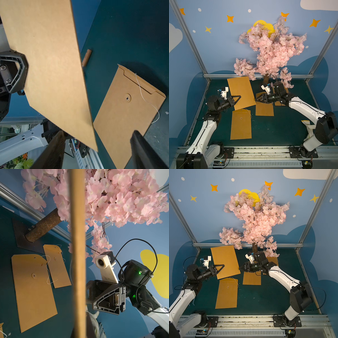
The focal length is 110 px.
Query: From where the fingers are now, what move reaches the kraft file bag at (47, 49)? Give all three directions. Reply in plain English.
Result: The fingertips need to go 44 mm to the left, 60 mm up and 38 mm forward.
